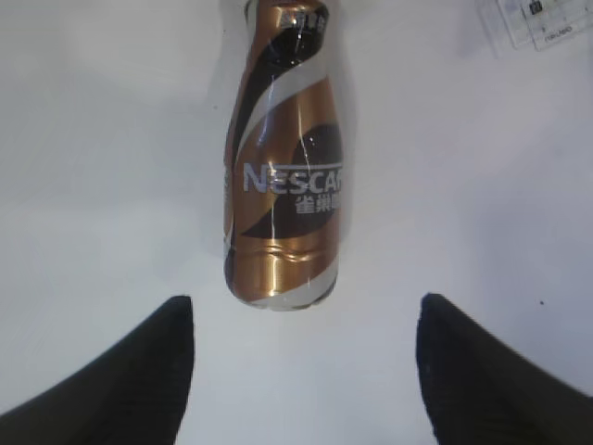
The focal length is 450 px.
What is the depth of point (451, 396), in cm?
9.5
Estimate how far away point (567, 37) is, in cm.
22.5
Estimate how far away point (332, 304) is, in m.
0.272
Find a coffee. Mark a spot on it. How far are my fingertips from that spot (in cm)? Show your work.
Where the fingertips would meet: pixel (305, 327), depth: about 12.0 cm
Coffee: pixel (284, 167), depth: about 19.4 cm
Ahead = object depth - fingertip depth = 19.4 - 12.0 = 7.4 cm
Right of the fingertips: about -0.8 cm
Down from the fingertips: about -4.9 cm
Distance = sqrt(ahead^2 + right^2 + down^2) = sqrt(7.4^2 + (-0.8)^2 + (-4.9)^2) = 8.9 cm
